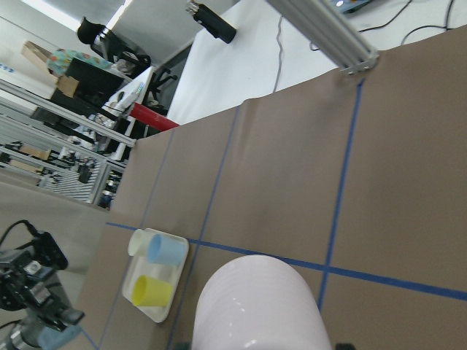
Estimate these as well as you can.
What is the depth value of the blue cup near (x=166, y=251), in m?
0.837
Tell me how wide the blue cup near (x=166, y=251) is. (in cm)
6.8
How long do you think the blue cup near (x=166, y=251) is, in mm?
98
